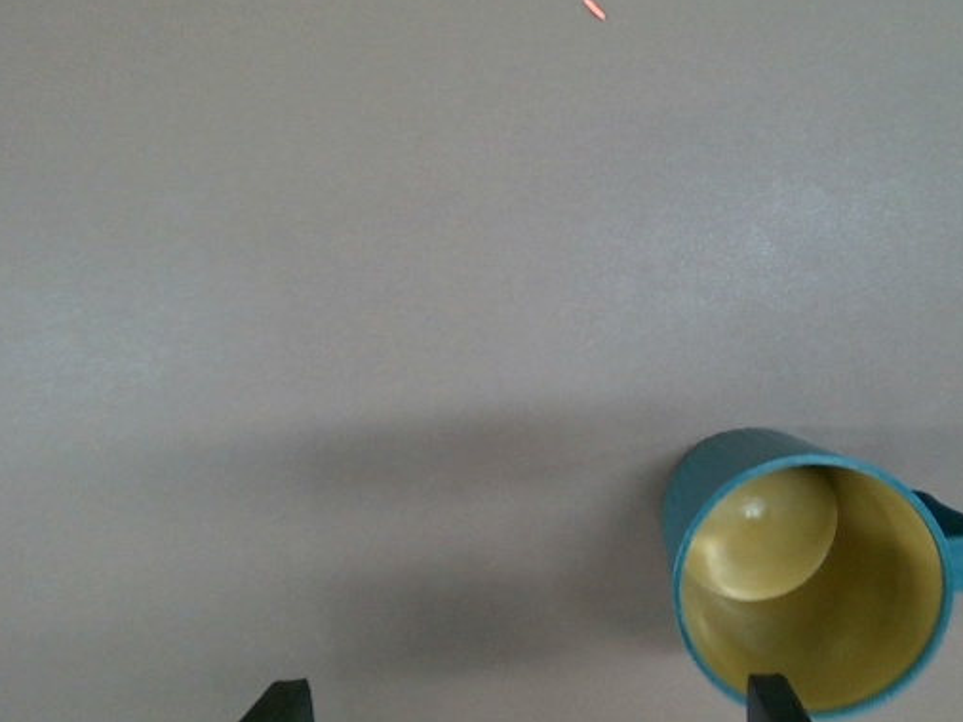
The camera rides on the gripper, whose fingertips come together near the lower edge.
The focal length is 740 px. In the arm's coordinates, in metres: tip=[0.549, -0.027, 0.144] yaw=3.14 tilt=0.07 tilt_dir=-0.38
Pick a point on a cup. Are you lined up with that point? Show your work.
Cup: at (817, 572)
Spot straight below the gripper: (574, 531)
Gap right in the picture: about 0.101 m
Gap up in the picture: about -0.016 m
Picture right, in the arm's axes = (cos(yaw), sin(yaw)) = (cos(3.14), sin(3.14)) = (-1.000, 0.002)
Picture up, in the arm's axes = (-sin(yaw), cos(yaw)) = (-0.002, -1.000)
Move = gap right * picture right + gap up * picture up = 0.101 * (-1.000, 0.002) + (-0.016) * (-0.002, -1.000) = (-0.101, 0.016) m
New position = tip + move = (0.549, -0.027) + (-0.101, 0.016) = (0.448, -0.011) m
Length of the move = sqrt((-0.101)^2 + 0.016^2) = 0.102 m
Lined up (within 0.02 m)? 0.102 >= 0.02, so no
